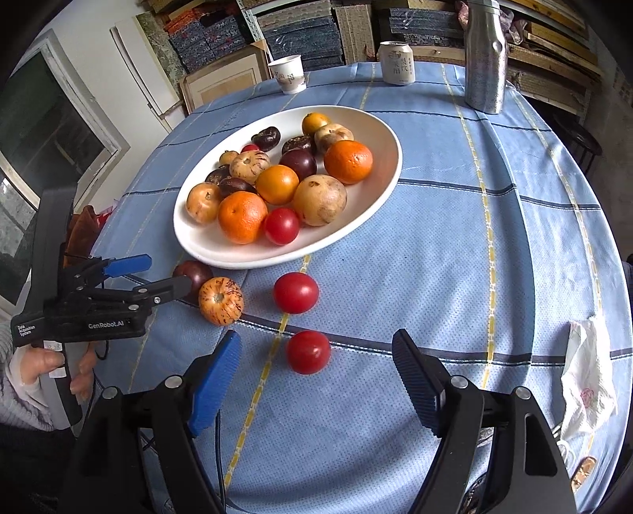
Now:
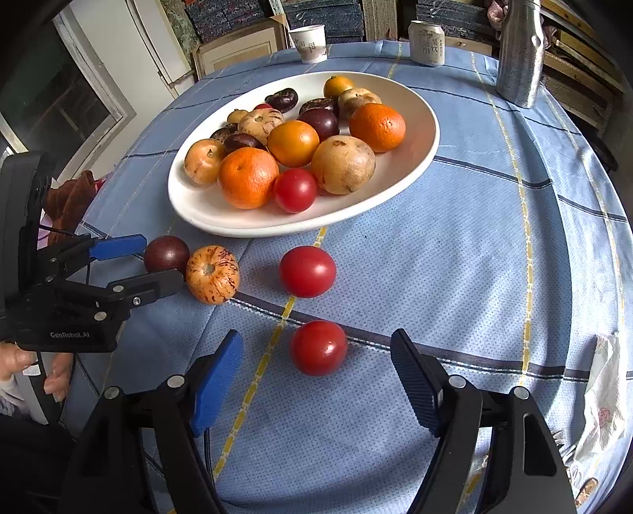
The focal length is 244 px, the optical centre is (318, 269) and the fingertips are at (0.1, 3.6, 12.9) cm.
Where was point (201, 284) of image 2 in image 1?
[214, 310]
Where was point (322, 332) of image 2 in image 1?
[310, 340]
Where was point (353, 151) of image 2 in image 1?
[326, 189]
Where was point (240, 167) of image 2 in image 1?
[235, 210]
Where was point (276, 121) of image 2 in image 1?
[262, 163]
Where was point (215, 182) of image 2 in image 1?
[214, 221]
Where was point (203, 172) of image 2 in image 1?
[203, 213]
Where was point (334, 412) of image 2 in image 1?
[326, 405]
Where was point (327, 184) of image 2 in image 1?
[307, 218]
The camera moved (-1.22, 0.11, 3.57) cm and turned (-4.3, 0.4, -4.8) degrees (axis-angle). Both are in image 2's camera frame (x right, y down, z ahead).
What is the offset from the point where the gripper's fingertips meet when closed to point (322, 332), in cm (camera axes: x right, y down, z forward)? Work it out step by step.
Same point in image 1: (310, 340)
Lens distortion: too large to triangulate
Depth by eye ≈ 11.8 cm
Right of the camera = (x - centre x) * depth / focal length = (322 - 318) * 11.8 / 244 = 0.2 cm
Down from the camera = (y - centre y) * depth / focal length = (332 - 269) * 11.8 / 244 = 3.0 cm
Offset = (right, down, depth) - fingertips = (0.2, 3.0, 11.8) - (0.1, 3.6, 12.9) = (0.1, -0.6, -1.1) cm
If I closed now, would that point be between the fingertips? yes
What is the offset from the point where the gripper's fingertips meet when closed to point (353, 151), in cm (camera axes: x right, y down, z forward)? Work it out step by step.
Same point in image 1: (326, 189)
Lens distortion: too large to triangulate
Depth by eye ≈ 14.4 cm
Right of the camera ≈ 2.3 cm
Down from the camera ≈ -7.7 cm
Offset = (right, down, depth) - fingertips = (2.3, -7.7, 14.4) - (0.1, 3.6, 12.9) = (2.2, -11.3, 1.5) cm
If I closed now, would that point be between the fingertips? no
